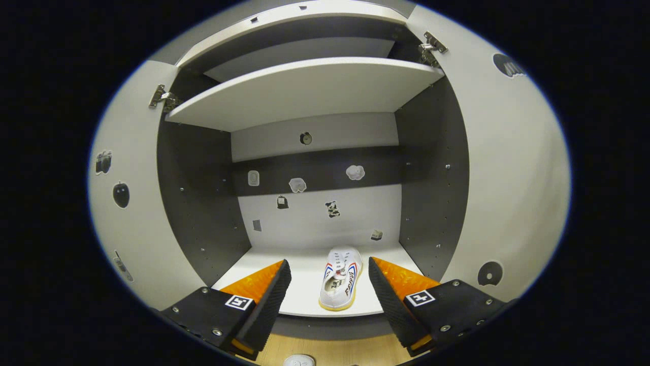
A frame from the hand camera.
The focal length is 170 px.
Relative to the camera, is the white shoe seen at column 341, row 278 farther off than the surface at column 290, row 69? Yes.
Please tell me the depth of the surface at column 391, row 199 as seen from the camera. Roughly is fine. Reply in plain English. The depth is 451 millimetres.
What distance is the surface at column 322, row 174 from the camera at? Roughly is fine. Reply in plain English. I'd estimate 448 millimetres.
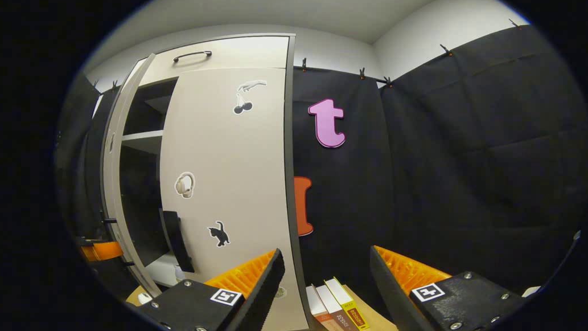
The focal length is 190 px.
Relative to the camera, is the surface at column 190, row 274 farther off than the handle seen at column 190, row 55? No.
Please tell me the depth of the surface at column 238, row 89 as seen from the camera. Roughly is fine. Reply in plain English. The depth is 341 millimetres.
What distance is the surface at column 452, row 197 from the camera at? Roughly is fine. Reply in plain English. I'd estimate 541 millimetres.
